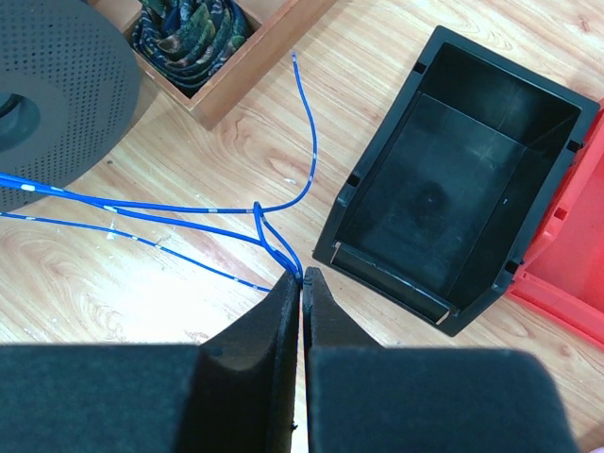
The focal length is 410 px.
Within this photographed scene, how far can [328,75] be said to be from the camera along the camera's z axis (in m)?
0.355

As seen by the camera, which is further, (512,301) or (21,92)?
(512,301)

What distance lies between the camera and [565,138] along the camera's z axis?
0.257 meters

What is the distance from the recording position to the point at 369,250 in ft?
1.086

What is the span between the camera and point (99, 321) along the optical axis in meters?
0.348

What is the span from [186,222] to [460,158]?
23.6 cm

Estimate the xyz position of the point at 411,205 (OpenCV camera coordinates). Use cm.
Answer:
(9.1, -1.8, 33.2)

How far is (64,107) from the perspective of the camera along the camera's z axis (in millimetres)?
289

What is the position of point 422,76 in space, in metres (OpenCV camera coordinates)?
(0.081, -0.100, 0.266)

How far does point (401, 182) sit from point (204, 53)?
0.186 meters

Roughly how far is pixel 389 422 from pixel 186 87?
330 mm

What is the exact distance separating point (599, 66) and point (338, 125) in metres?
0.231

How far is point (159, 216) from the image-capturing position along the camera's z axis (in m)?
0.355

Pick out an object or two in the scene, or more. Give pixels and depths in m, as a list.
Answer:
- black bin (453, 179): 0.332 m

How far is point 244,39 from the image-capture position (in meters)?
0.321

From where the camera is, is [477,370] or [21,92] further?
[21,92]

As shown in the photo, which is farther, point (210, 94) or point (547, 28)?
point (547, 28)

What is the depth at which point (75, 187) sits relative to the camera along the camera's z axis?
364mm
